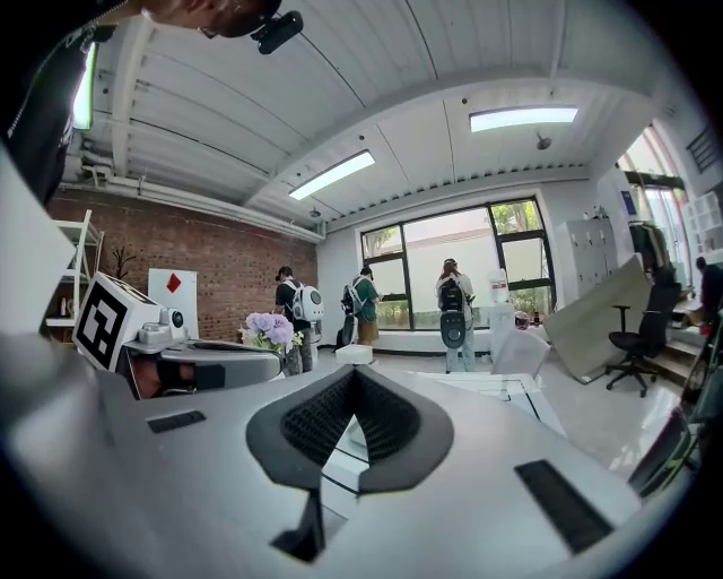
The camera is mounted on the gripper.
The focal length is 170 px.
Work out how far the spot at pixel (245, 313) is from the camera's viewpoint.
(a) 2.52 metres
(b) 3.75 metres
-> (a)
Work out how far the spot at pixel (220, 382) is from the camera's viewpoint.
(a) 0.04 metres
(b) 0.07 metres
(c) 0.11 metres
-> (c)
Work out how far the spot at pixel (438, 210) is from the camera's viewpoint.
(a) 2.94 metres
(b) 5.62 metres
-> (a)
Work out how far the spot at pixel (240, 383) is from the camera's viewpoint.
(a) 0.30 metres
(b) 0.19 metres
(c) 0.12 metres
(d) 0.07 metres
-> (c)
Work out how far the spot at pixel (409, 158) is from the camera's viewpoint.
(a) 1.00 metres
(b) 7.82 metres
(c) 1.98 metres
(d) 3.94 metres
-> (c)
Work out how far the spot at pixel (454, 190) is from the camera's viewpoint.
(a) 2.49 metres
(b) 4.26 metres
-> (a)
Estimate how far from the lens the spot at pixel (207, 240) is.
(a) 7.79 metres
(b) 4.02 metres
(c) 15.09 metres
(d) 2.07 metres
-> (d)
Not the pixel distance, the real one: how far is the spot at pixel (240, 383) from the spot at pixel (454, 190)?
(a) 1.81 metres
(b) 3.40 metres
-> (b)
